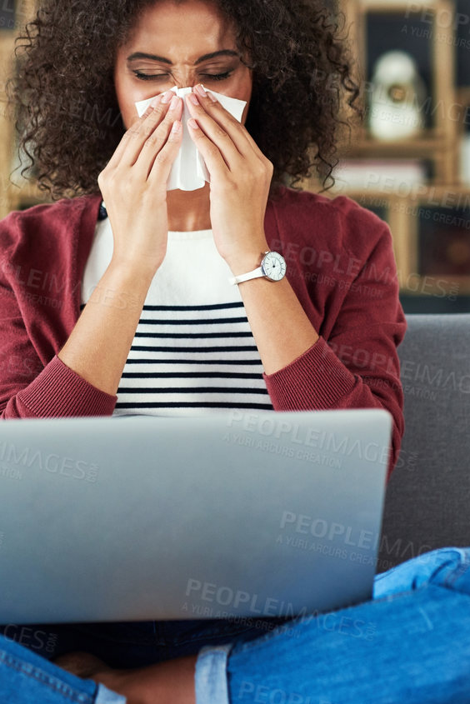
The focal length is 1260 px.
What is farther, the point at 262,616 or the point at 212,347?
the point at 212,347

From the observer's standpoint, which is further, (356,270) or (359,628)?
(356,270)

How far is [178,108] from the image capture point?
4.92 feet

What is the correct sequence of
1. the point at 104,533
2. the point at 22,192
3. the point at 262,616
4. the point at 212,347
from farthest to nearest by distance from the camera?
1. the point at 22,192
2. the point at 212,347
3. the point at 262,616
4. the point at 104,533

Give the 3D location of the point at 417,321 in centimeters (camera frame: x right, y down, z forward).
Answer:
(25, -4, 173)

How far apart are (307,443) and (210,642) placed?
1.13ft

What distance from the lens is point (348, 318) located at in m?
1.57

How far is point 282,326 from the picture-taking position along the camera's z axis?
1427mm

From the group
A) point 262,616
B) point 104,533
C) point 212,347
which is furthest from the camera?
point 212,347

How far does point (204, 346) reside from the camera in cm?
153

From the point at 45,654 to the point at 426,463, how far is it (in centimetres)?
59

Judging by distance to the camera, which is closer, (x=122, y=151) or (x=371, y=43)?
(x=122, y=151)

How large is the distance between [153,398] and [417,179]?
3465mm

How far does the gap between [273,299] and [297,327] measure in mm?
43

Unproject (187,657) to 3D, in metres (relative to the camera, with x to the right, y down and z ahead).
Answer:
(-0.05, 0.30, 1.23)

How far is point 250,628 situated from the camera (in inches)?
51.1

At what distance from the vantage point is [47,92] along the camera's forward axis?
181 centimetres

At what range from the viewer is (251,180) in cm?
149

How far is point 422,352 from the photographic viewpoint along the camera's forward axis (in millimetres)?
1702

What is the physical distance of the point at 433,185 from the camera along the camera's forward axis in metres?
4.85

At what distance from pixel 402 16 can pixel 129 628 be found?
157 inches

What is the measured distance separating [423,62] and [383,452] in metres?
4.09

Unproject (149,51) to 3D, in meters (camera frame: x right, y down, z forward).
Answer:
(-0.11, -0.38, 1.59)
